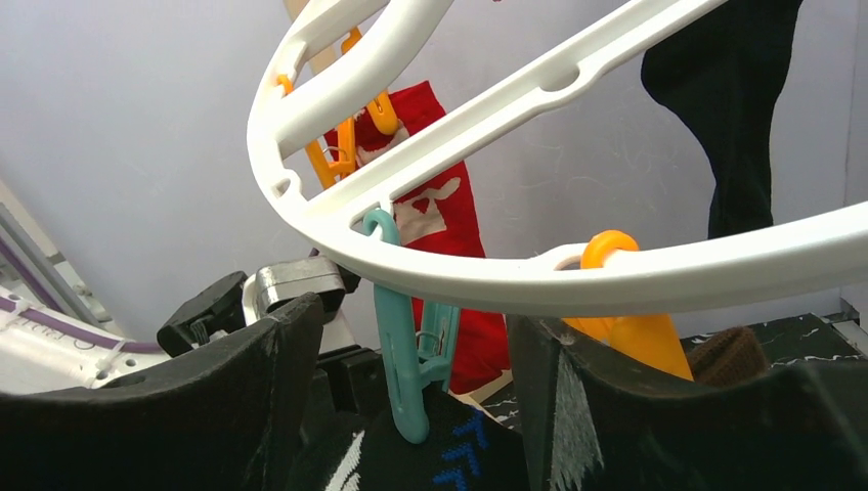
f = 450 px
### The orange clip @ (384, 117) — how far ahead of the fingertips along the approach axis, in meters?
approximately 0.148m

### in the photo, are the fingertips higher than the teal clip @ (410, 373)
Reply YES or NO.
YES

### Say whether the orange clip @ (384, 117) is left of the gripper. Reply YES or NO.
YES

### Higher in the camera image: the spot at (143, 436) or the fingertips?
the fingertips

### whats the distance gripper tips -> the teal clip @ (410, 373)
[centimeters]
approximately 2.4cm

